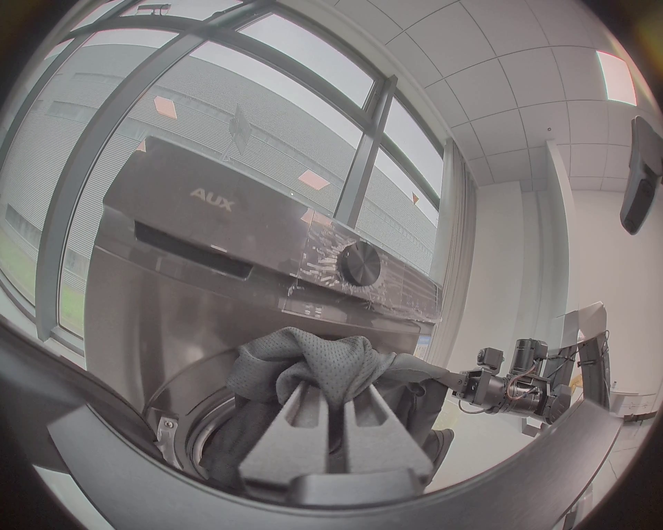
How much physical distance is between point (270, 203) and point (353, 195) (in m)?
0.98

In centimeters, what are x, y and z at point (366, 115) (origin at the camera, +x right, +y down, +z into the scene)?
(27.8, -115.8, 113.1)

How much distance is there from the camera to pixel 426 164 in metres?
1.67

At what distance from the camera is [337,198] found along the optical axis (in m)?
1.14

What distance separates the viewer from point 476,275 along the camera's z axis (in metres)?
1.94

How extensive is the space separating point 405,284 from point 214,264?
11.28 inches

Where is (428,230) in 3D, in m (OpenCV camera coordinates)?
(1.070, -0.366, 1.794)

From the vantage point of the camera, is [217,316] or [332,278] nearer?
[217,316]

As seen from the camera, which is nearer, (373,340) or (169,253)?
(169,253)

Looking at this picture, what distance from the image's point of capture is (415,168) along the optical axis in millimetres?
1543

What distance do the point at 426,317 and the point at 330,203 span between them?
0.92 m

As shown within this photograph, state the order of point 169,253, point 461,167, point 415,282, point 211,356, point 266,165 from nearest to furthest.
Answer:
point 169,253 < point 211,356 < point 415,282 < point 266,165 < point 461,167

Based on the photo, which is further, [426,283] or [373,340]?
[426,283]

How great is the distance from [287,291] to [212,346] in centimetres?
10.0

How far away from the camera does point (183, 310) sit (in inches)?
5.44

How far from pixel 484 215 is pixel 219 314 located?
3.04 meters

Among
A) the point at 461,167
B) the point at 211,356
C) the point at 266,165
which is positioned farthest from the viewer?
the point at 461,167

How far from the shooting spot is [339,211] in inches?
44.13

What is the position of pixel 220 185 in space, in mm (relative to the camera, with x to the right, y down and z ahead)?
(-109, -77, 150)

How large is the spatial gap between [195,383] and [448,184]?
90.72 inches

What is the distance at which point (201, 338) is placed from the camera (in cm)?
14.7

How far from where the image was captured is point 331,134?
1.08m

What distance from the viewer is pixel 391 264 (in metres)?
0.28
